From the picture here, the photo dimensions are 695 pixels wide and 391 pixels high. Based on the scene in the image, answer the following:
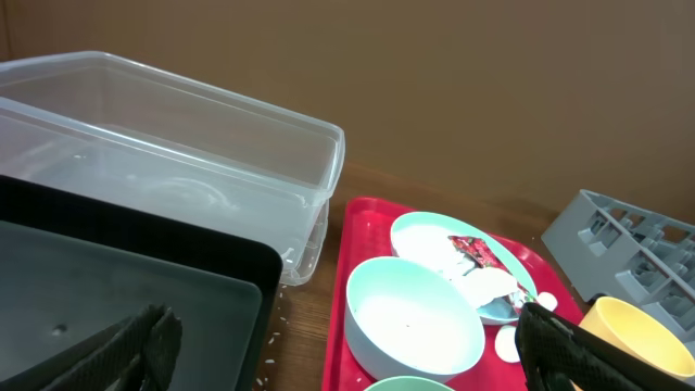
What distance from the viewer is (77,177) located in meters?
0.292

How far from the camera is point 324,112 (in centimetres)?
58.8

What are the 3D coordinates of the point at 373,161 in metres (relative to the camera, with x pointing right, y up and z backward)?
(0.044, 0.063, -0.628)

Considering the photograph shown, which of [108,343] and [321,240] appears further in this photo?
[321,240]

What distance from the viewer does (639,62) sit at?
53.5cm

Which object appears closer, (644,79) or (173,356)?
(173,356)

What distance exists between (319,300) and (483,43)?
0.448 meters

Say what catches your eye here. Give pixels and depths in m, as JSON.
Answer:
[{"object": "pale-blue bowl", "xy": [413, 315], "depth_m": 0.343}]

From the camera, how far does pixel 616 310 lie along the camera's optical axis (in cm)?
32.7

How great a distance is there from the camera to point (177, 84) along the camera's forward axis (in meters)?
0.422

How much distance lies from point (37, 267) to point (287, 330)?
0.197 m

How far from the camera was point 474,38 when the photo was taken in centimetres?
52.6

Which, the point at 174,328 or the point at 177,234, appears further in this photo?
the point at 177,234

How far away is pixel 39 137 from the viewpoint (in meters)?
0.274

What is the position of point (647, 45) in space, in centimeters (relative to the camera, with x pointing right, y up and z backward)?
(45.0, 22.8, -52.4)

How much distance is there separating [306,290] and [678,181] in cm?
71.2

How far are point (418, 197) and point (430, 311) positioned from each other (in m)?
0.272

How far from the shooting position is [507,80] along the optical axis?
1.820ft
